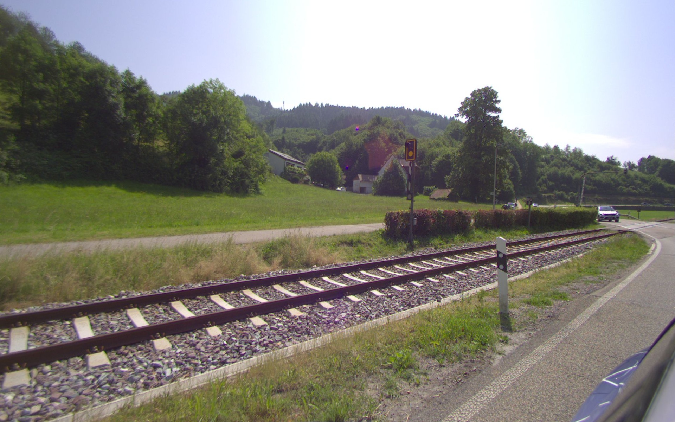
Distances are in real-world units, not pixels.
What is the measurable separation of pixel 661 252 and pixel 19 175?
44730 millimetres

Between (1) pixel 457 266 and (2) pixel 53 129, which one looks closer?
(1) pixel 457 266

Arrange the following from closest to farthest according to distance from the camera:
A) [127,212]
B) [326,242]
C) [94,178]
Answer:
1. [326,242]
2. [127,212]
3. [94,178]

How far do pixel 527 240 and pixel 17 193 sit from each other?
3873cm

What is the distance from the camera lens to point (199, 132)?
1805 inches

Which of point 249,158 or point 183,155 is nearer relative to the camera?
point 183,155

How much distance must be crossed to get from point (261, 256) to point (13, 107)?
43454mm

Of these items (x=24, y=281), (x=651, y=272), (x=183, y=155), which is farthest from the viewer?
(x=183, y=155)

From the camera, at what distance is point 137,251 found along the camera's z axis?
26.7 feet

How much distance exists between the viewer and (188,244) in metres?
9.32

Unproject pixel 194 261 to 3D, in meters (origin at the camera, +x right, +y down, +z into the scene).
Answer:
(-3.53, 1.34, 8.94)

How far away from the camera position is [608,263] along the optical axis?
32.3ft

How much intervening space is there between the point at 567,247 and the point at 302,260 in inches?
453

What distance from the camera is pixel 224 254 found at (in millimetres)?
8562

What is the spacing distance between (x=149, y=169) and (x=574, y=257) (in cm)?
4519

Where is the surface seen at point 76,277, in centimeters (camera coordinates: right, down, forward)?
(-492, 130, 668)

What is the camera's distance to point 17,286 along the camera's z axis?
20.4 feet

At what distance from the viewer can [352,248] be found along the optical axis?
12670 mm

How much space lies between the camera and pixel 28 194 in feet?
98.9

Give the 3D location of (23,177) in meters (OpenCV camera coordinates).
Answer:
(-28.95, -2.67, 32.65)

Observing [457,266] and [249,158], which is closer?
[457,266]

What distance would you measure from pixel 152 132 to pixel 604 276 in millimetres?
48716

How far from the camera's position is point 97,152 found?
1583 inches
